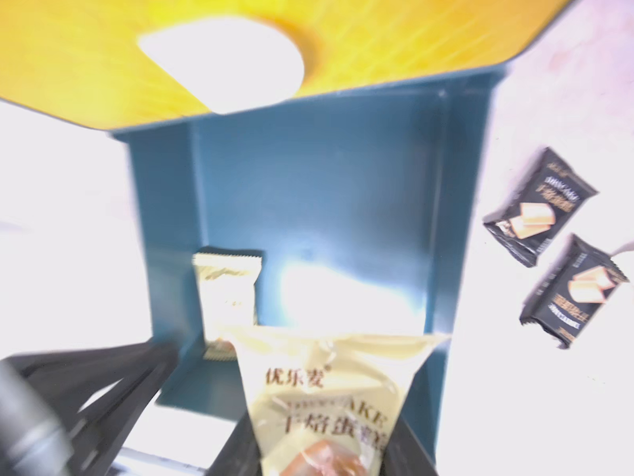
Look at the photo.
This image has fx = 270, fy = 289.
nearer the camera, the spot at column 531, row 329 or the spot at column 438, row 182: spot at column 438, row 182
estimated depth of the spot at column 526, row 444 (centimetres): 24.0
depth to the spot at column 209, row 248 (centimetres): 21.2
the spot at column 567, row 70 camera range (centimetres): 22.6
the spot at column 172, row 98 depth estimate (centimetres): 9.6
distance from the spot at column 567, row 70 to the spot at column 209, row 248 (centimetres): 32.9
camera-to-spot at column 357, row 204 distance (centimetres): 18.7
